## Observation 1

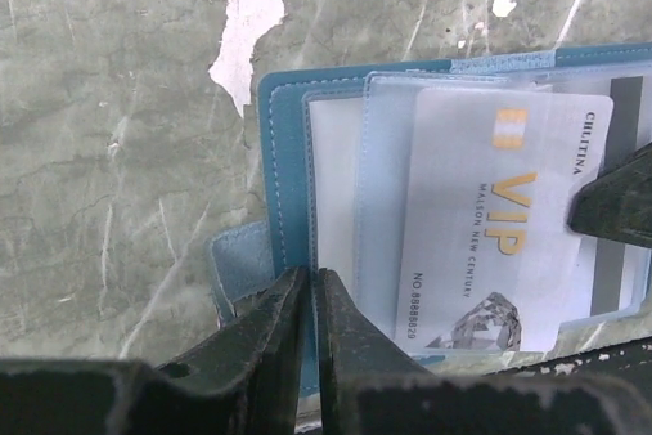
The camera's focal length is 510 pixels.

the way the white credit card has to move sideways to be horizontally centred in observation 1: left.
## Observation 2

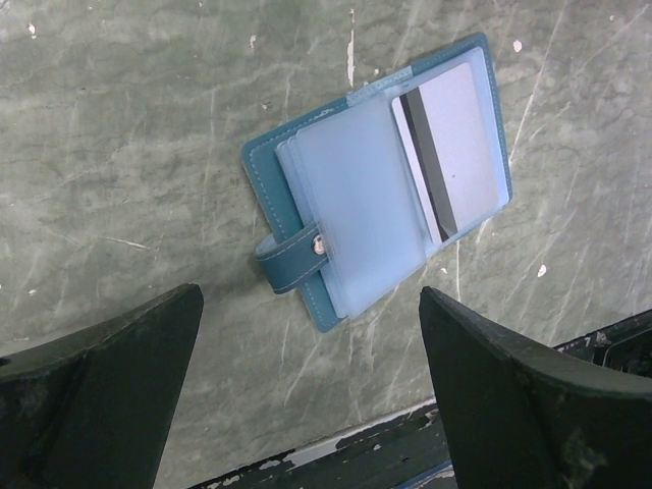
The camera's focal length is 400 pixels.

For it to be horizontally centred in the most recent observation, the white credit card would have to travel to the left.
